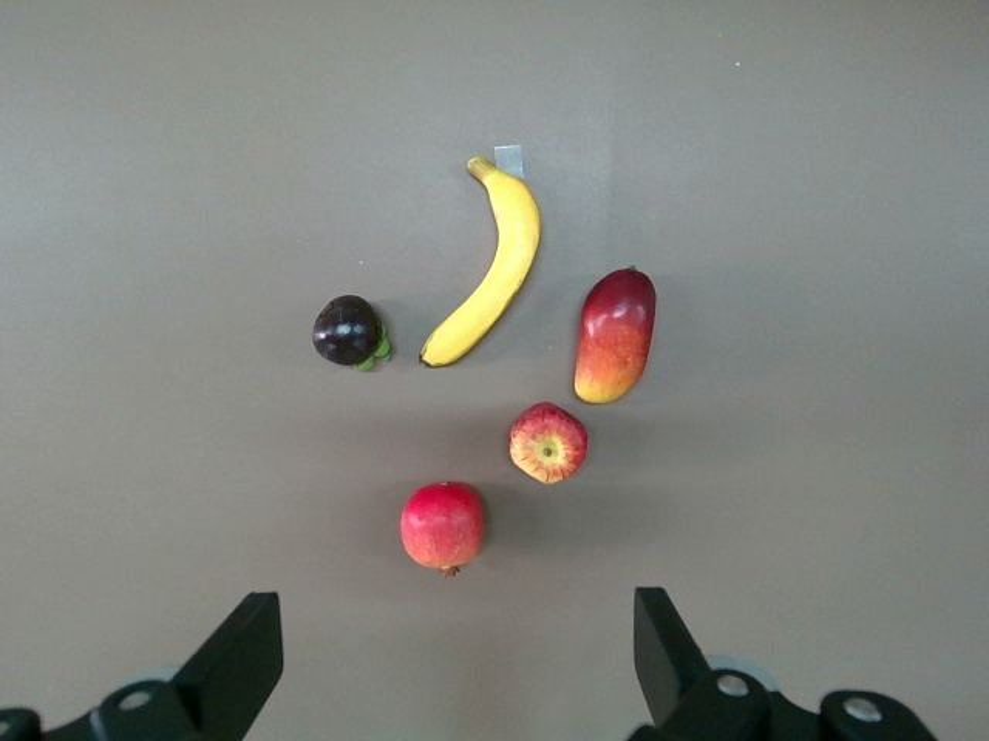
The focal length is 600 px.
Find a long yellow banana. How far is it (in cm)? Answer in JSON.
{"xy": [461, 331], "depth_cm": 52.9}
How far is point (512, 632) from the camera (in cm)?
61.3
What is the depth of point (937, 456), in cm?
56.4
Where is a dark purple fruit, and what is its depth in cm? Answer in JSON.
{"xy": [348, 332], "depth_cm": 51.8}
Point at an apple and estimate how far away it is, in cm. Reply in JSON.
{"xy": [547, 440], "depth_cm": 51.8}
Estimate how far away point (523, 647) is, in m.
0.616
